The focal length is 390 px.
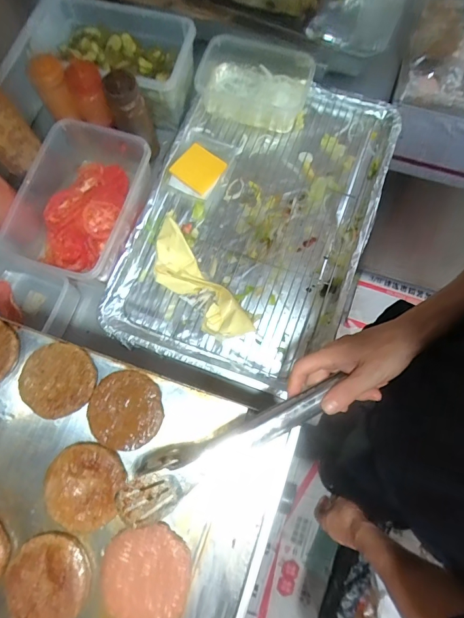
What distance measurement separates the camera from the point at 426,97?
709mm

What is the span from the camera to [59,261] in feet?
2.26

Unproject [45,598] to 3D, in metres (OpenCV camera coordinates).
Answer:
(-0.204, 0.317, 0.431)

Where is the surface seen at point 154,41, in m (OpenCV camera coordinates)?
(-0.136, -0.470, 0.696)

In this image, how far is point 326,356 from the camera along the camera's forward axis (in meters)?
0.39

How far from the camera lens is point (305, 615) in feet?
3.83

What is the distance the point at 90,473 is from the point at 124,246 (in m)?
0.38

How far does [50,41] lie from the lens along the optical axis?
0.67 m

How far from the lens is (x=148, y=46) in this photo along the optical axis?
0.71 metres

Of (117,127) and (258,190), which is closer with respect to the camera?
(117,127)

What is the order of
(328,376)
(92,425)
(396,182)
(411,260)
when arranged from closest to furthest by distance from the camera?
(328,376) → (92,425) → (396,182) → (411,260)

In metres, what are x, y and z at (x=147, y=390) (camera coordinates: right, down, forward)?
(-0.105, 0.101, 0.488)

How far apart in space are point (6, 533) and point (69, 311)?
342 millimetres

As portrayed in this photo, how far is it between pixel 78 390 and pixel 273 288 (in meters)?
0.35

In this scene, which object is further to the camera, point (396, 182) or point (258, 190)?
point (396, 182)

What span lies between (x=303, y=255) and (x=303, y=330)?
5.31 inches

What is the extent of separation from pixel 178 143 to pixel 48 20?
0.904 feet

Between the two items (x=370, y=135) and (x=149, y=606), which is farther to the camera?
(x=370, y=135)

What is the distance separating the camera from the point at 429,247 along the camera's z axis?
120.0cm

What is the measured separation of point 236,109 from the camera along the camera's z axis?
716 millimetres

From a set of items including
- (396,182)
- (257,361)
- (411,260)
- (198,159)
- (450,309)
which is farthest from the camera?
(411,260)

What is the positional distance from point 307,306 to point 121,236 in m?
0.34

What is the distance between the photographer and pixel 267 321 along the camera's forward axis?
671 mm
